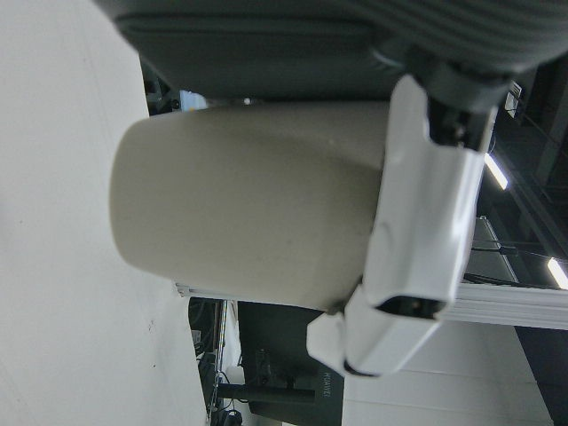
Guess how far pixel (361, 153) is from the lens. Answer in a sentence.
=> The camera is separated from pixel (361, 153) by 4.2 inches.
i need the depth for pixel (29, 292)
Answer in a sentence.
=> Pixel (29, 292) lies at roughly 16.0 inches from the camera.
What is the distance between the camera and pixel (355, 328)? Answer in a sentence.
=> The camera's distance to pixel (355, 328) comes out to 4.0 inches.
